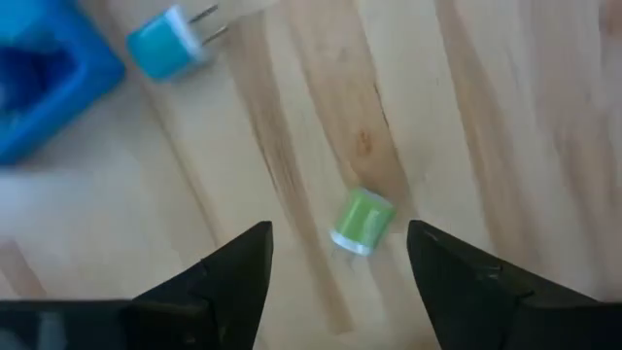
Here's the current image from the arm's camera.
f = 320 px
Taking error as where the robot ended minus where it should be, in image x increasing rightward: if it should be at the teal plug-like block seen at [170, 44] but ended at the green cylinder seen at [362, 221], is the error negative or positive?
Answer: Positive.
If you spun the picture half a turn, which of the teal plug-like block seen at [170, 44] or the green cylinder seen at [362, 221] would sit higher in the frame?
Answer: The green cylinder.
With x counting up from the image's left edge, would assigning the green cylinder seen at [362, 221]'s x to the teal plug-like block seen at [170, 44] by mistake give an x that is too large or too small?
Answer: Too large.
